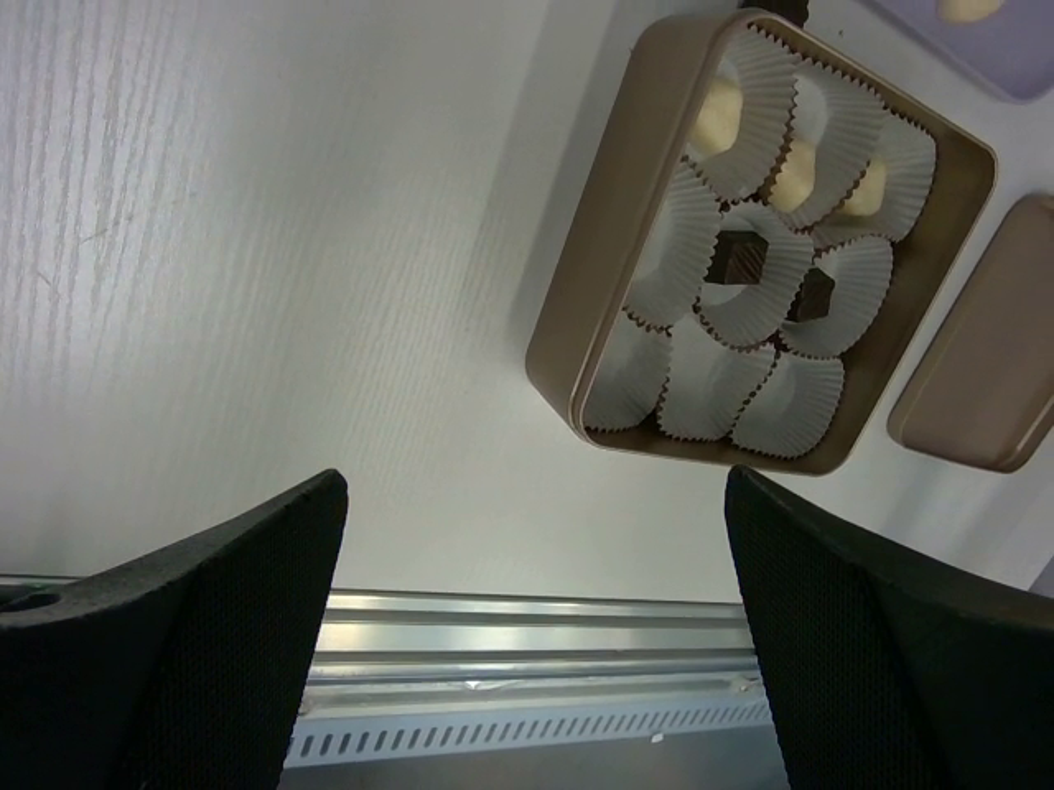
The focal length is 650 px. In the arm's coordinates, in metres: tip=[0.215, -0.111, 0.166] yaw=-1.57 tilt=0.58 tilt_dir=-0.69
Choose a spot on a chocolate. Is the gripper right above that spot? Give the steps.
Chocolate: at (741, 250)
Going straight down, the gripper lands at: (392, 297)
Gap right in the picture ≈ 0.171 m
Gap up in the picture ≈ 0.009 m
Picture right, in the arm's axes = (cos(yaw), sin(yaw)) = (cos(-1.57), sin(-1.57)) = (0.001, -1.000)
Picture up, in the arm's axes = (-sin(yaw), cos(yaw)) = (1.000, 0.001)
Move = gap right × picture right + gap up × picture up = 0.171 × (0.001, -1.000) + 0.009 × (1.000, 0.001) = (0.009, -0.171) m
Goal = tip + move = (0.215, -0.111) + (0.009, -0.171) = (0.224, -0.282) m
Length of the move = √(0.009² + (-0.171)²) = 0.171 m
Lined up (within 0.02 m)? 0.171 ≥ 0.02, so no
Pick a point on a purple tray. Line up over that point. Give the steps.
Purple tray: at (1005, 50)
Going straight down, the gripper lands at: (392, 297)
Gap right in the picture ≈ 0.340 m
Gap up in the picture ≈ 0.101 m
Picture right, in the arm's axes = (cos(yaw), sin(yaw)) = (cos(-1.57), sin(-1.57)) = (0.001, -1.000)
Picture up, in the arm's axes = (-sin(yaw), cos(yaw)) = (1.000, 0.001)
Move = gap right × picture right + gap up × picture up = 0.340 × (0.001, -1.000) + 0.101 × (1.000, 0.001) = (0.101, -0.340) m
Goal = tip + move = (0.215, -0.111) + (0.101, -0.340) = (0.316, -0.451) m
Length of the move = √(0.101² + (-0.340)²) = 0.355 m
Already lined up (within 0.02 m)? 0.355 ≥ 0.02, so no
